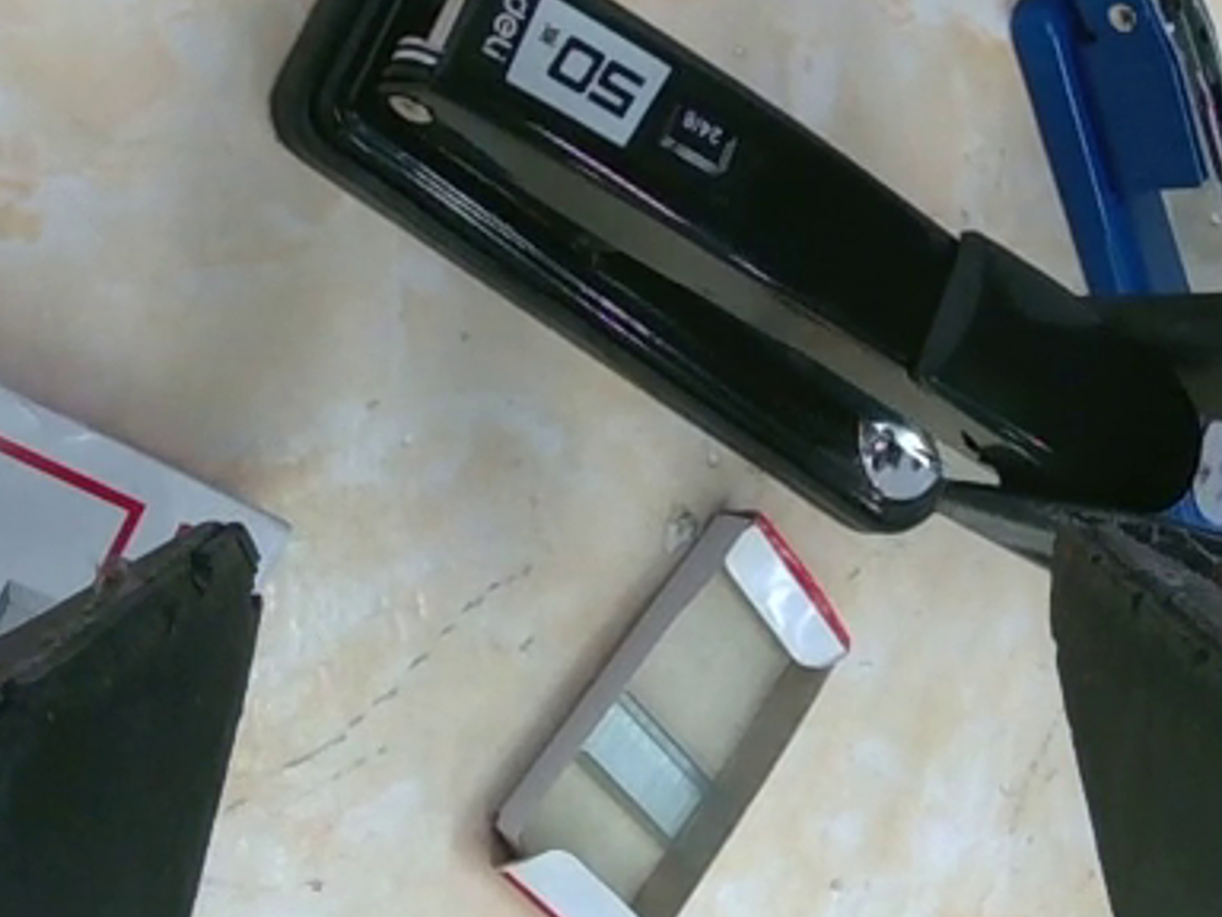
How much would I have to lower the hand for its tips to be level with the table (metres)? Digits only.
0.068

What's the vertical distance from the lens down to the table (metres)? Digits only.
0.181

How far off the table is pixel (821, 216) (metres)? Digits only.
0.049

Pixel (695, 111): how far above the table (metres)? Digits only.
0.042

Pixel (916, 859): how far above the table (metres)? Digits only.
0.000

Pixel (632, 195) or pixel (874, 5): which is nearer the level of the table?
pixel (874, 5)

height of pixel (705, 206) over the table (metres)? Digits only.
0.044

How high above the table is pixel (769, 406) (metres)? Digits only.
0.016

